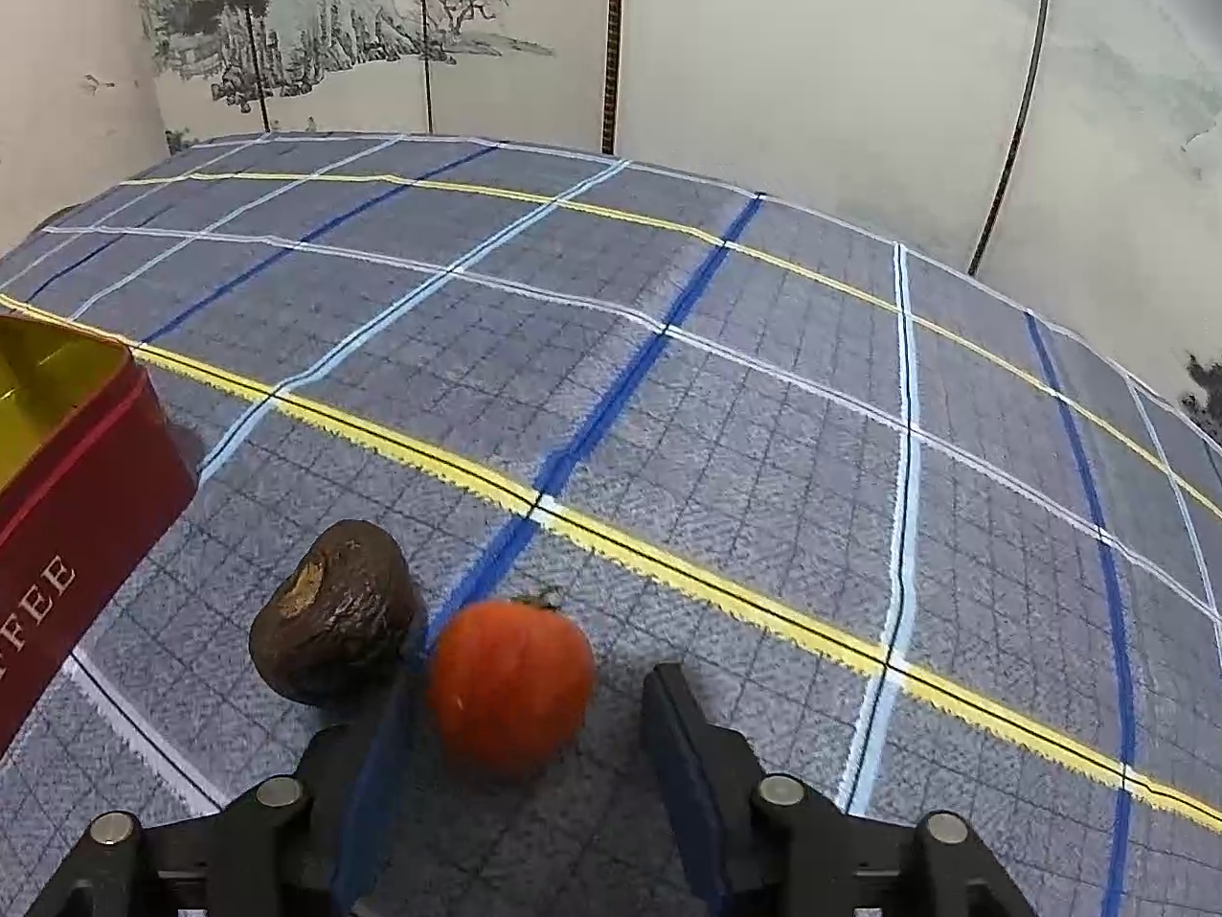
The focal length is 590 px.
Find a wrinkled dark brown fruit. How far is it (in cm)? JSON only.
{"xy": [335, 610], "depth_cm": 10.6}
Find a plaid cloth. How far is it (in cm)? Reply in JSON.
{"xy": [723, 414], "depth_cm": 18.7}
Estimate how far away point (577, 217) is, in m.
0.296
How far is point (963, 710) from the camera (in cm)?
11.8
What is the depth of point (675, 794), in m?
0.089
